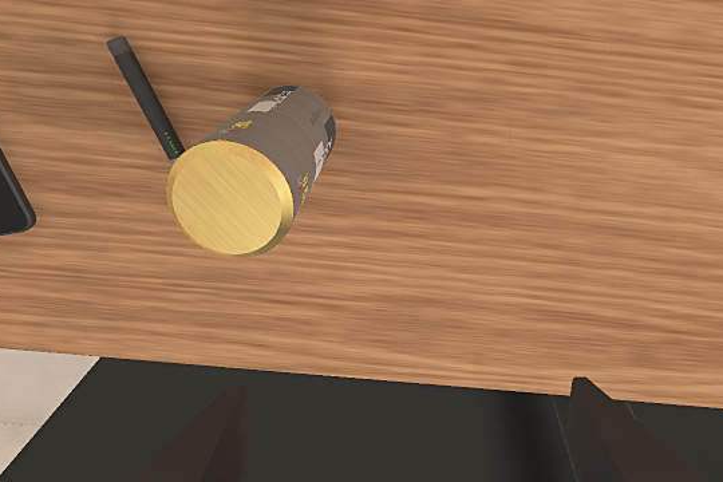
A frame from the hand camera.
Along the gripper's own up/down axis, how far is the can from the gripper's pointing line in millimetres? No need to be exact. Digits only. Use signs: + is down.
-27
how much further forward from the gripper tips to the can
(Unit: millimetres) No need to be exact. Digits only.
106
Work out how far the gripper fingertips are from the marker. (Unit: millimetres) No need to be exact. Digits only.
282
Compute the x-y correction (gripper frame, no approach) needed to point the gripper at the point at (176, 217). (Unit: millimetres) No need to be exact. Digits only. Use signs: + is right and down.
-97, -7
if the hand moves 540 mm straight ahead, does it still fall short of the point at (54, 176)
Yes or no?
No.
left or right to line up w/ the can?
left
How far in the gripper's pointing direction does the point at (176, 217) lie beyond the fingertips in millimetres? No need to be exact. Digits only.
108
